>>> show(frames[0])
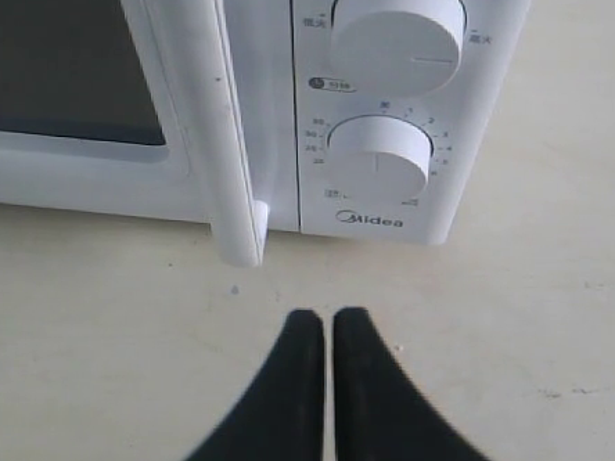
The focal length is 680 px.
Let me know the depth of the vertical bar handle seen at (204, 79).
0.222 metres

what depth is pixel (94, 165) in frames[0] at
0.351 metres

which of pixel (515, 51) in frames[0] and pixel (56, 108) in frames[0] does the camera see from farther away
pixel (515, 51) in frames[0]

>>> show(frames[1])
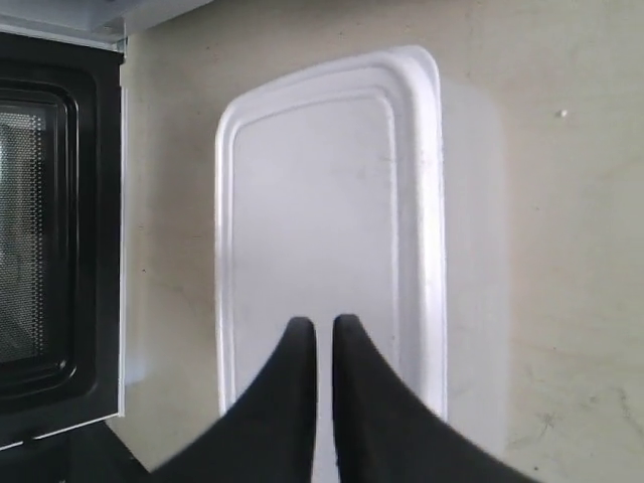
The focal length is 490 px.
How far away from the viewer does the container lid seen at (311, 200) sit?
0.208 metres

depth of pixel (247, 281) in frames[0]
0.398 metres

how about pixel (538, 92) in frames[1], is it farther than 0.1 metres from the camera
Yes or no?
yes

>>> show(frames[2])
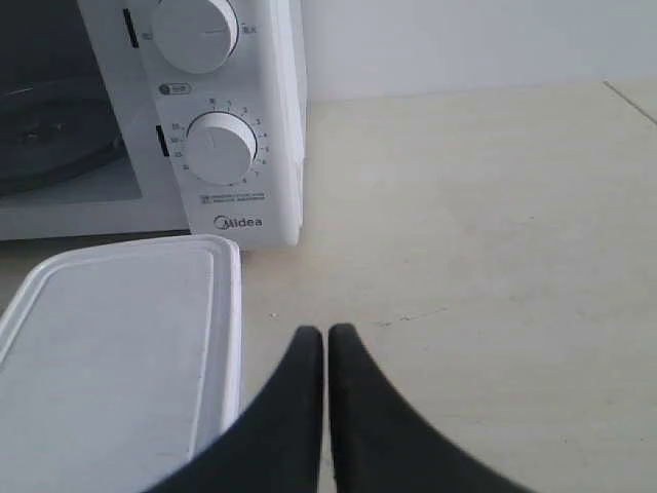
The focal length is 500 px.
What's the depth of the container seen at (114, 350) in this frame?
0.272 metres

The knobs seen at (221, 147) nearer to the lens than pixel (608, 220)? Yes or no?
yes

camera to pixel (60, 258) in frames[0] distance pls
0.408 metres

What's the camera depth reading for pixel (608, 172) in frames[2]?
0.495 metres

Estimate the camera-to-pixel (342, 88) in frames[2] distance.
0.670 metres

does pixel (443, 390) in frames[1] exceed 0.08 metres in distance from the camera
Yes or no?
yes

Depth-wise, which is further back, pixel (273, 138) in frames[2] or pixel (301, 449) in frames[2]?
pixel (273, 138) in frames[2]

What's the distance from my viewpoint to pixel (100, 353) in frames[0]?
0.379 metres

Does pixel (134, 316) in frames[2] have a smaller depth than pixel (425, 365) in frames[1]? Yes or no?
no

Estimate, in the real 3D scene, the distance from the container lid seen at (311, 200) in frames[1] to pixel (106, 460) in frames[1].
0.511 metres

